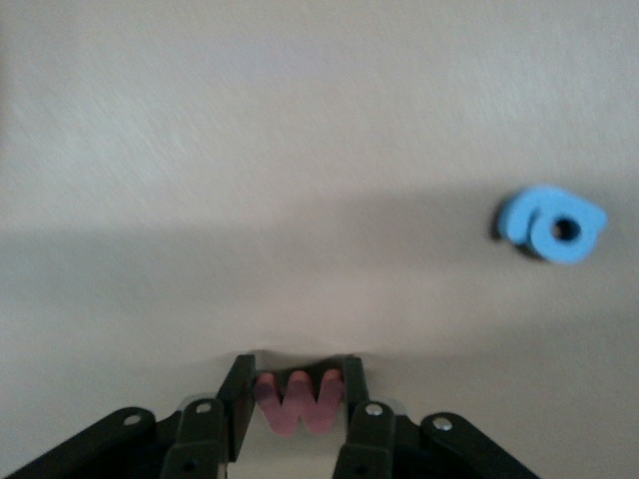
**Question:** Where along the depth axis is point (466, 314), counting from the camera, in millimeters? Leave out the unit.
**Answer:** 154

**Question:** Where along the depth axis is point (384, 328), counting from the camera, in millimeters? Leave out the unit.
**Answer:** 156

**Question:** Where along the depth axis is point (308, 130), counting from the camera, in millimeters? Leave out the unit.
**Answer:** 145

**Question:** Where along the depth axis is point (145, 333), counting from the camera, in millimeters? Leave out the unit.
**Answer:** 160

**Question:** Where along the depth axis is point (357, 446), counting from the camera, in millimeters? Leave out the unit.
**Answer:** 93

